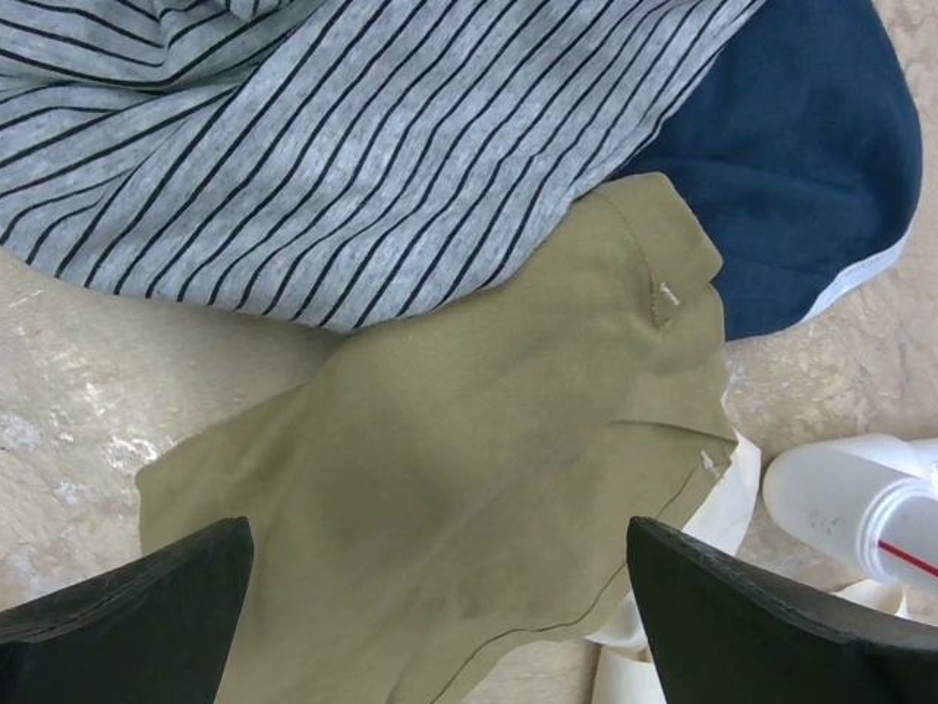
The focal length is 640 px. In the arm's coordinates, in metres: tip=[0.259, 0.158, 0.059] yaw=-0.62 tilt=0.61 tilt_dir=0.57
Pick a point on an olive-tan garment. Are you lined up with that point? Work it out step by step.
Olive-tan garment: at (460, 426)
Spot straight below the gripper: (426, 498)
Error right in the picture ≈ 0.007 m
Error up in the picture ≈ 0.019 m
Picture right, in the arm's axes = (cos(yaw), sin(yaw)) = (cos(-0.62), sin(-0.62)) = (0.814, -0.581)
Picture up, in the arm's axes = (-sin(yaw), cos(yaw)) = (0.581, 0.814)
Move = error right × picture right + error up × picture up = 0.007 × (0.814, -0.581) + 0.019 × (0.581, 0.814) = (0.017, 0.011) m
Goal = tip + move = (0.259, 0.158) + (0.017, 0.011) = (0.276, 0.169) m
Distance to move = √(0.017² + 0.011²) = 0.02025 m
Lined up (within 0.02 m)? 0.02025 ≥ 0.02, so no
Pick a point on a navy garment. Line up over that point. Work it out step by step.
Navy garment: at (798, 162)
Spot straight below the gripper: (426, 498)
Error right in the picture ≈ 0.120 m
Error up in the picture ≈ 0.087 m
Picture right, in the arm's axes = (cos(yaw), sin(yaw)) = (cos(-0.62), sin(-0.62)) = (0.814, -0.581)
Picture up, in the arm's axes = (-sin(yaw), cos(yaw)) = (0.581, 0.814)
Move = error right × picture right + error up × picture up = 0.120 × (0.814, -0.581) + 0.087 × (0.581, 0.814) = (0.148, 0.001) m
Goal = tip + move = (0.259, 0.158) + (0.148, 0.001) = (0.407, 0.159) m
Distance to move = √(0.148² + 0.001²) = 0.148 m
Lined up already (within 0.02 m)? 0.148 ≥ 0.02, so no
